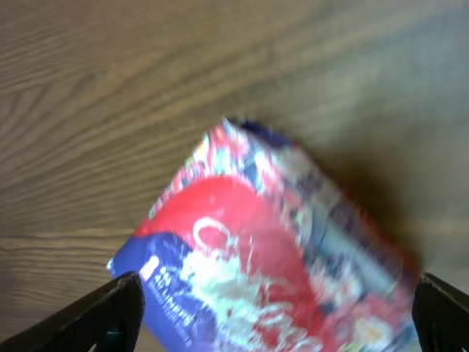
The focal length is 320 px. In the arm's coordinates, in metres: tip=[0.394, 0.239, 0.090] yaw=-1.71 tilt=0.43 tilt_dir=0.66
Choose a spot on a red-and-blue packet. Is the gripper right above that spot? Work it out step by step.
Red-and-blue packet: pixel (274, 273)
Spot straight below the gripper: (307, 244)
Error right in the image ~ -0.014 m
Error up in the image ~ -0.014 m
Image right, in the arm's axes = (cos(yaw), sin(yaw)) = (cos(-1.71), sin(-1.71)) = (-0.139, -0.990)
Image up, in the arm's axes = (-sin(yaw), cos(yaw)) = (0.990, -0.139)
Move = error right * image right + error up * image up = -0.014 * (-0.139, -0.990) + (-0.014) * (0.990, -0.139) = (-0.012, 0.016) m
Goal = tip + move = (0.394, 0.239) + (-0.012, 0.016) = (0.382, 0.255) m
Distance to move = sqrt((-0.012)**2 + 0.016**2) = 0.02000 m
Lined up (within 0.02 m)? 0.02000 >= 0.02, so no
